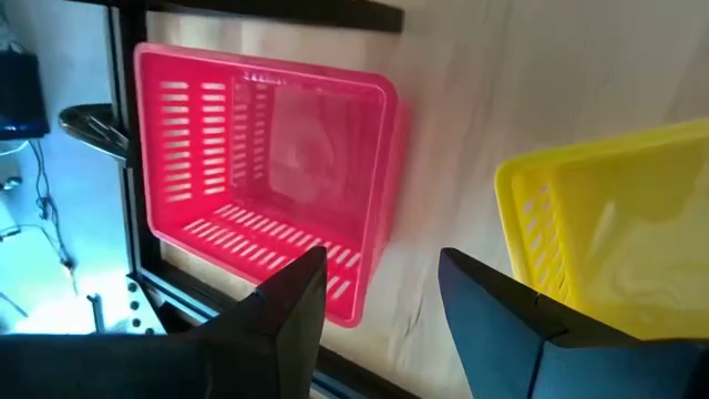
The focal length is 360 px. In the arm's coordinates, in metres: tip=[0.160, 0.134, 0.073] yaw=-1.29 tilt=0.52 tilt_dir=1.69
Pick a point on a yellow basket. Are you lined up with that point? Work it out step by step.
Yellow basket: pixel (609, 222)
Going straight down, the gripper lands at: (464, 198)
Error right in the image ≈ 0.064 m
Error up in the image ≈ -0.003 m
Image right, in the arm's axes = (cos(yaw), sin(yaw)) = (cos(-1.29), sin(-1.29)) = (0.277, -0.961)
Image up, in the arm's axes = (-sin(yaw), cos(yaw)) = (0.961, 0.277)
Move = error right × image right + error up × image up = 0.064 × (0.277, -0.961) + (-0.003) × (0.961, 0.277) = (0.015, -0.062) m
New position = tip + move = (0.160, 0.134) + (0.015, -0.062) = (0.175, 0.072) m
Distance to move = √(0.015² + (-0.062)²) = 0.064 m
Lined up (within 0.02 m)? 0.064 ≥ 0.02, so no
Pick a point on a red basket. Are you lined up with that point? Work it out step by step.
Red basket: pixel (266, 176)
Going straight down, the gripper lands at: (464, 198)
Error right in the image ≈ -0.131 m
Error up in the image ≈ 0.001 m
Image right, in the arm's axes = (cos(yaw), sin(yaw)) = (cos(-1.29), sin(-1.29)) = (0.277, -0.961)
Image up, in the arm's axes = (-sin(yaw), cos(yaw)) = (0.961, 0.277)
Move = error right × image right + error up × image up = -0.131 × (0.277, -0.961) + 0.001 × (0.961, 0.277) = (-0.035, 0.126) m
New position = tip + move = (0.160, 0.134) + (-0.035, 0.126) = (0.125, 0.260) m
Distance to move = √((-0.035)² + 0.126²) = 0.131 m
Lined up (within 0.02 m)? 0.131 ≥ 0.02, so no
